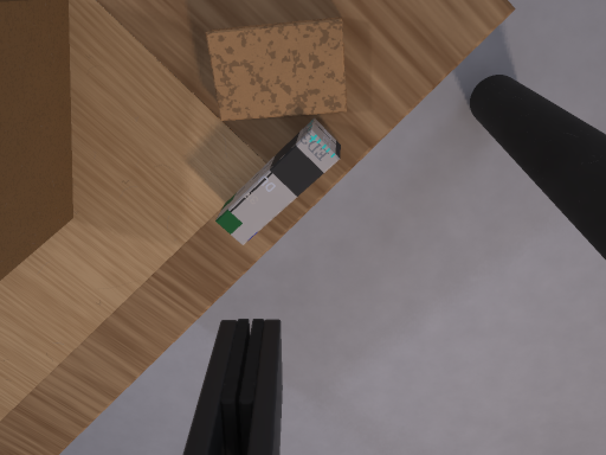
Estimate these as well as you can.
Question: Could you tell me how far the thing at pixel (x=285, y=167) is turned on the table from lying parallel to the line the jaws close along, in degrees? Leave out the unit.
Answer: 45

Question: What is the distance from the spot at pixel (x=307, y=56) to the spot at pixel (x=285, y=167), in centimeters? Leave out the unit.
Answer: 5.0

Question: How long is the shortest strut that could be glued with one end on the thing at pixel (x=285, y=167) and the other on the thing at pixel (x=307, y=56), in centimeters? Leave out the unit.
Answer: 0.5

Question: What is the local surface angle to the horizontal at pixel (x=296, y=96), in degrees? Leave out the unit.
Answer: 0

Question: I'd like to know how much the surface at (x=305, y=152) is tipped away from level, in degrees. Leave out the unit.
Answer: 0

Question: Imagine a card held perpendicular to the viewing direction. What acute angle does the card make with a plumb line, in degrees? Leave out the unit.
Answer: 62

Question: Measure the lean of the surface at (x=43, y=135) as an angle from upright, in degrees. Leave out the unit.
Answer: 0

